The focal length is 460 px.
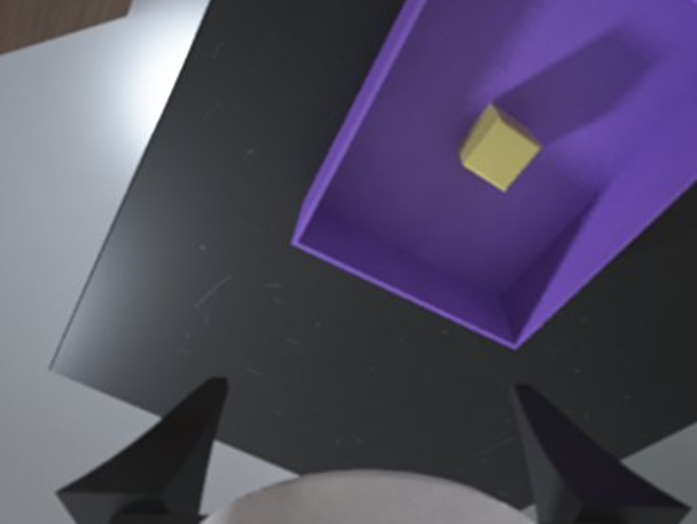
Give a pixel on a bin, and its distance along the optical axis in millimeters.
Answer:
[572,69], 276 millimeters

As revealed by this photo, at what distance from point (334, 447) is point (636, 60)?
425mm

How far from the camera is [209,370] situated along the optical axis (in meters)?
0.43

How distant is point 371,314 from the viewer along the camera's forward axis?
0.39 meters

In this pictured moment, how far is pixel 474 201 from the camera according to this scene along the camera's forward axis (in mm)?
323

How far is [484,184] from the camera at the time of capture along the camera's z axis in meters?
0.32

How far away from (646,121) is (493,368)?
226 millimetres

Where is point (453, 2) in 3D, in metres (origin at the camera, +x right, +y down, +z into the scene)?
(0.057, -0.138, 0.262)

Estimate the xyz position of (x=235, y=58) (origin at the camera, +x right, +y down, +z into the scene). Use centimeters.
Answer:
(-6.6, -11.8, 28.7)

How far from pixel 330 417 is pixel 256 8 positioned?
356 millimetres

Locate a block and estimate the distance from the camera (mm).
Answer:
(498, 147), 270 mm

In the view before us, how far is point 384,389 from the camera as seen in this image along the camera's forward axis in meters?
0.44

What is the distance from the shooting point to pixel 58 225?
1474 mm

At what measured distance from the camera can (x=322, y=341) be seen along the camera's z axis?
0.41 m

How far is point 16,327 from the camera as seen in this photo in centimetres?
172.5

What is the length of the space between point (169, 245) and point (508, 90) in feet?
0.85
